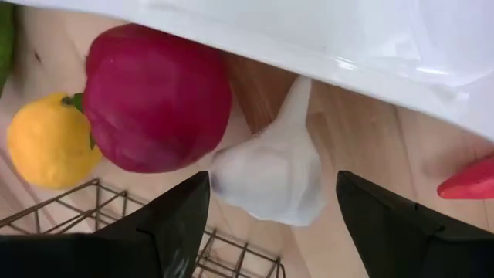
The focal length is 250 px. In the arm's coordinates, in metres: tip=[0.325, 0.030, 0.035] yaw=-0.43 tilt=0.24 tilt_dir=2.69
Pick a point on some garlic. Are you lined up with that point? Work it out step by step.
Garlic: pixel (274, 174)
Spot straight below the gripper: (272, 182)
Gap right in the image ≈ 0.001 m
Gap up in the image ≈ 0.006 m
Image right, in the arm's axes = (cos(yaw), sin(yaw)) = (cos(-0.43), sin(-0.43)) = (0.909, -0.417)
Image up, in the arm's axes = (-sin(yaw), cos(yaw)) = (0.417, 0.909)
Move = gap right × image right + gap up × image up = 0.001 × (0.909, -0.417) + 0.006 × (0.417, 0.909) = (0.003, 0.005) m
Target = tip + move = (0.325, 0.030) + (0.003, 0.005) = (0.328, 0.035) m
Distance to move = √(0.003² + 0.005²) = 0.006 m
Lined up (within 0.02 m)? 0.006 < 0.02, so yes
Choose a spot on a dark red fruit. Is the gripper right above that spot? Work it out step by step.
Dark red fruit: pixel (155, 96)
Spot straight below the gripper: (272, 182)
Gap right in the image ≈ -0.042 m
Gap up in the image ≈ 0.038 m
Image right, in the arm's axes = (cos(yaw), sin(yaw)) = (cos(-0.43), sin(-0.43)) = (0.909, -0.417)
Image up, in the arm's axes = (-sin(yaw), cos(yaw)) = (0.417, 0.909)
Move = gap right × image right + gap up × image up = -0.042 × (0.909, -0.417) + 0.038 × (0.417, 0.909) = (-0.022, 0.052) m
Target = tip + move = (0.325, 0.030) + (-0.022, 0.052) = (0.303, 0.082) m
Distance to move = √((-0.022)² + 0.052²) = 0.056 m
Lined up (within 0.02 m)? 0.056 ≥ 0.02, so no
